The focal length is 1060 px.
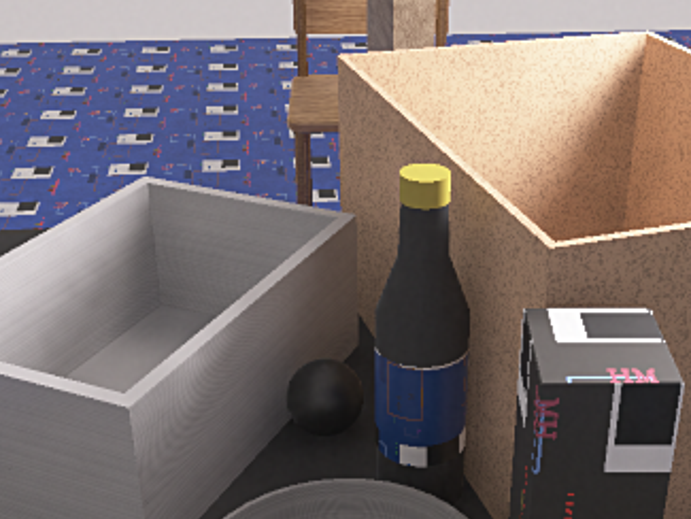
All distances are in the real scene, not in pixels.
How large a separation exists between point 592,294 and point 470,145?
409mm

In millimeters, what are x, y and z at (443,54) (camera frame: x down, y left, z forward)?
(-177, -85, 918)

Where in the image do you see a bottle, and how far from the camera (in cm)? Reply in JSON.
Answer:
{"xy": [422, 345], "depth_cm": 63.8}

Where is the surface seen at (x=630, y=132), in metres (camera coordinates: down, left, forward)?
(-0.122, -0.274, 1.006)

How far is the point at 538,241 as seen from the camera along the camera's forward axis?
56.3 centimetres

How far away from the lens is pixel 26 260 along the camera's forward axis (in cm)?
79.4

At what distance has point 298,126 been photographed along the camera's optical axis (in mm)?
2616

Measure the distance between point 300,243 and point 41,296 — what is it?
0.203m

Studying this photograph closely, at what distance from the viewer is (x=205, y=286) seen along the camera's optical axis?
3.058ft

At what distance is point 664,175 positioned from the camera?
0.966 metres

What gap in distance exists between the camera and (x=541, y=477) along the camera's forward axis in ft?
1.670

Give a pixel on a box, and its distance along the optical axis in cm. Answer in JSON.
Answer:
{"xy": [587, 486], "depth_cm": 51.0}

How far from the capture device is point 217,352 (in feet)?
2.244

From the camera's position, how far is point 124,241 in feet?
2.944
